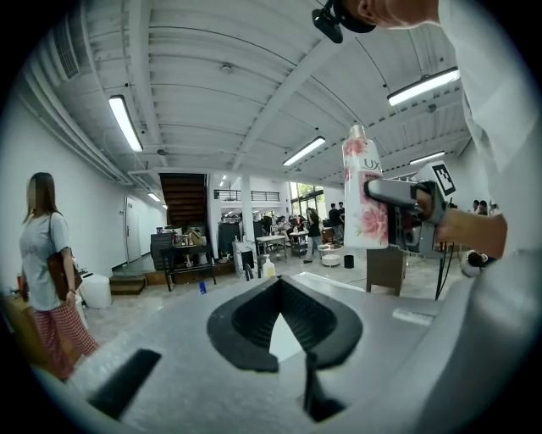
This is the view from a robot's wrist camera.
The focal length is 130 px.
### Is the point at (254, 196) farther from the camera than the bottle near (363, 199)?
Yes.

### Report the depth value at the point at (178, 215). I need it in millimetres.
3968 millimetres.

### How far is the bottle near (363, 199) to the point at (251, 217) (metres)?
3.394 metres.

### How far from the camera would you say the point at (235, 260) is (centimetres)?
293.9 centimetres.

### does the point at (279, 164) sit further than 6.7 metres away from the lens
No.

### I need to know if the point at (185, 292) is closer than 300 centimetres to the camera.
Yes.

